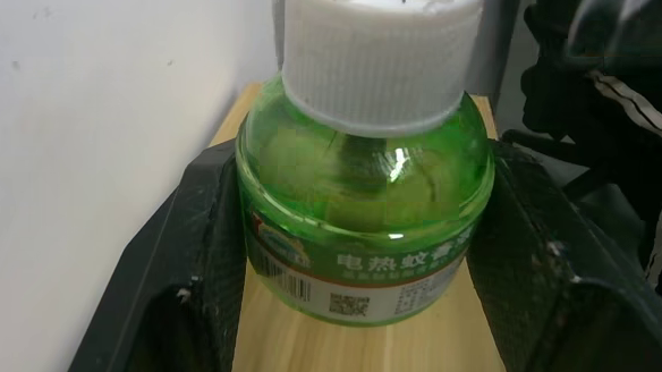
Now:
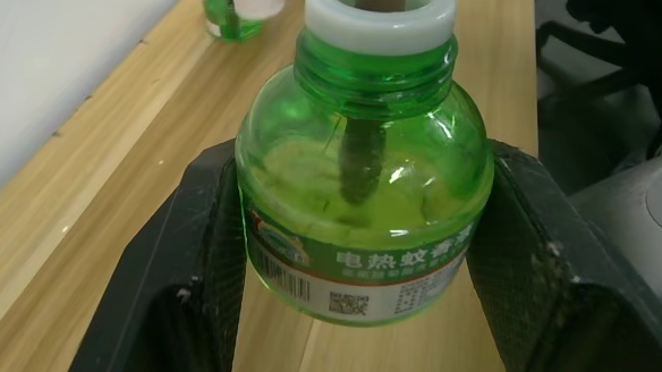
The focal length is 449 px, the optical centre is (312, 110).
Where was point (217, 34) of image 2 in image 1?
hidden
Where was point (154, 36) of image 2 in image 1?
hidden
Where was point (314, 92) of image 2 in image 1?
moved
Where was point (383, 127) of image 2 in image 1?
moved
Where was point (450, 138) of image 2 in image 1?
moved
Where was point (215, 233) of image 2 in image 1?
on the gripper
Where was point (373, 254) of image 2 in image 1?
moved
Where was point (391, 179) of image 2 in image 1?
moved
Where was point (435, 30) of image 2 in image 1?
moved
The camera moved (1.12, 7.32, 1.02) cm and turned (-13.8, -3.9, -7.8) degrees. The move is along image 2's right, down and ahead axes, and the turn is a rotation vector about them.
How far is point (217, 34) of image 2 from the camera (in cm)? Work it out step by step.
In image 1: hidden, so can't triangulate
Depth ~ 36.8 cm
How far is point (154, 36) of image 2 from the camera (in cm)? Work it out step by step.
In image 1: hidden, so can't triangulate
Depth ~ 37.8 cm
